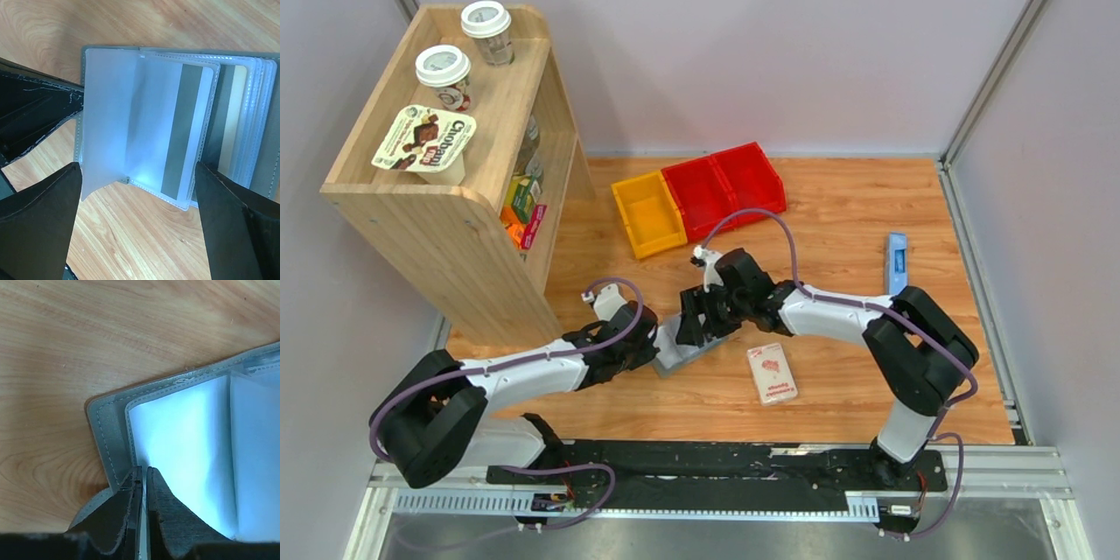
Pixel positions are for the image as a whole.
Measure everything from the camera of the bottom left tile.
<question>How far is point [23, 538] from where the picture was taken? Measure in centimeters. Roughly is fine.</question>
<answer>3</answer>
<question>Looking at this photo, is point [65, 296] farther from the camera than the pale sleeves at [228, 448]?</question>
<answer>nope</answer>
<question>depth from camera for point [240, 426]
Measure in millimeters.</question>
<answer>153</answer>
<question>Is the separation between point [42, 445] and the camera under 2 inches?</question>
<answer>nope</answer>
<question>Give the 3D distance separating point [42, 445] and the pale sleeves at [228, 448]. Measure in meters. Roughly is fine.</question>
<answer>0.09</answer>
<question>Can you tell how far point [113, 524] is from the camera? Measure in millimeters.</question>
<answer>82</answer>
